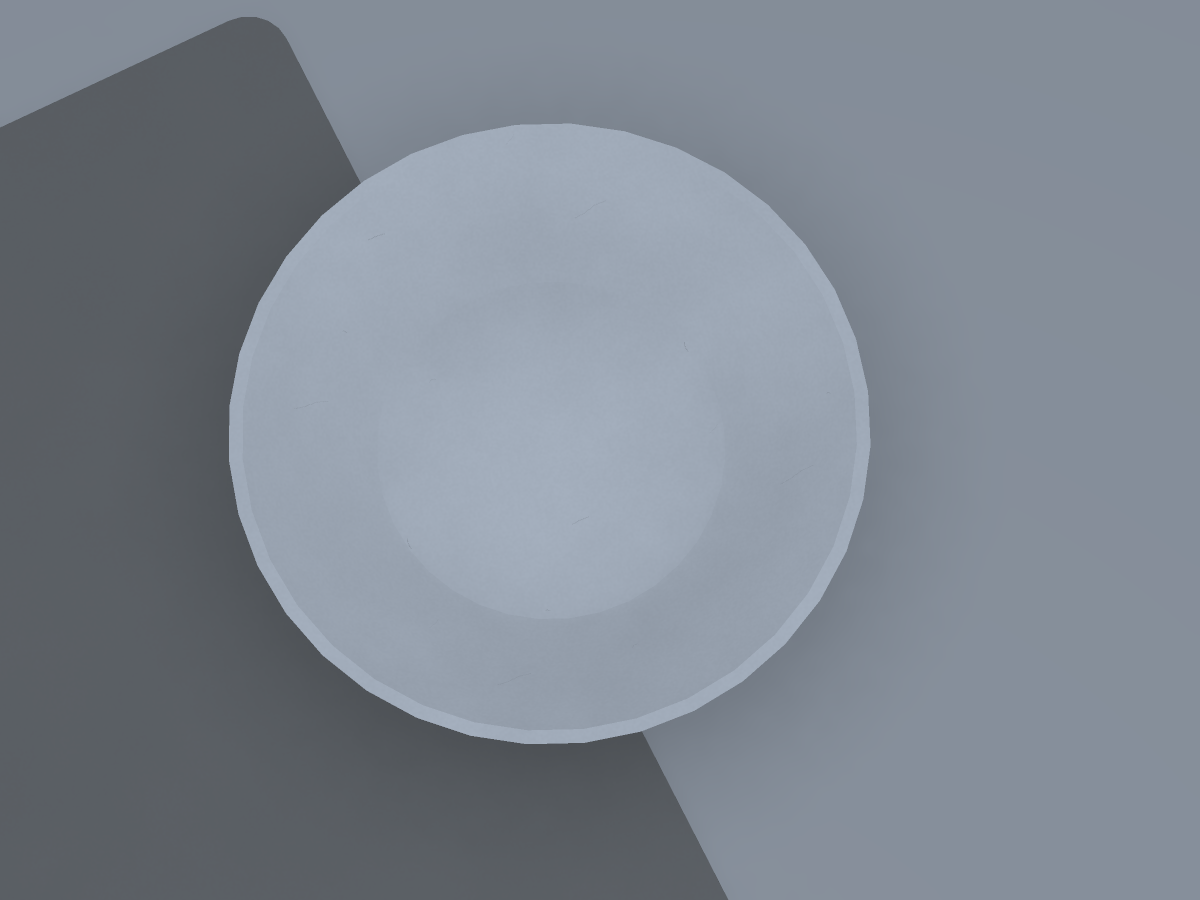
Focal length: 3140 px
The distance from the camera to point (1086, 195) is 72 centimetres.
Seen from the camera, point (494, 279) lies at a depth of 71 centimetres.
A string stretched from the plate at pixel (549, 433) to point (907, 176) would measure 10 centimetres.
